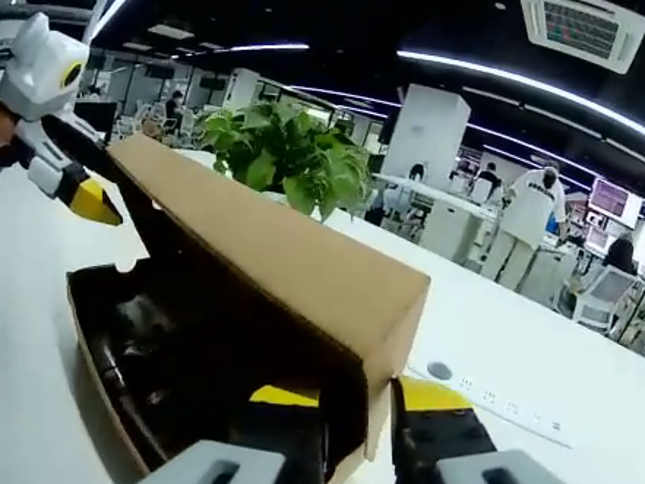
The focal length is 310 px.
<question>How much farther than the surface at (438, 357) is the surface at (541, 186) from the camera?
A: 167 centimeters B: 552 centimeters C: 92 centimeters D: 304 centimeters</question>
<answer>A</answer>
<question>Find the depth of the surface at (448, 120).
A: 500 centimeters B: 290 centimeters C: 864 centimeters D: 1493 centimeters</question>
<answer>A</answer>
<question>the surface at (490, 155) further than 300 centimeters from cam
A: No B: Yes</question>
<answer>B</answer>
<question>What is the distance between the camera and the surface at (375, 108)?
A: 554 centimeters B: 266 centimeters</question>
<answer>A</answer>
